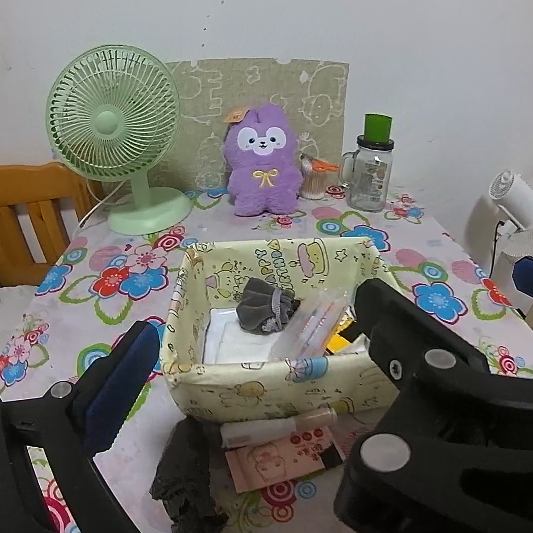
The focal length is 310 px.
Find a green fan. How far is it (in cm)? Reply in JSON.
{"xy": [112, 105], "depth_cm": 35.8}
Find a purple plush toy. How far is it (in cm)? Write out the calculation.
Location: (259, 144)
Opposite edges: (230, 164), (293, 157)
Span in pixels = √((293 - 230)² + (164 - 157)²) = 63 px
True span ≈ 12.0 cm
Distance = focal length · true span / span in pixels = 310 · 12.0 / 63 = 59.0 cm
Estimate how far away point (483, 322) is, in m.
0.345
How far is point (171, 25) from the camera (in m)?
0.488
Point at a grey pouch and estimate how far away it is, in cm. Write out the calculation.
Location: (265, 309)
Opposite edges: (240, 299), (288, 320)
Span in pixels = √((288 - 240)² + (320 - 299)²) = 52 px
True span ≈ 5.2 cm
Distance = focal length · true span / span in pixels = 310 · 5.2 / 52 = 31.0 cm
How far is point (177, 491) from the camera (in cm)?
15.3
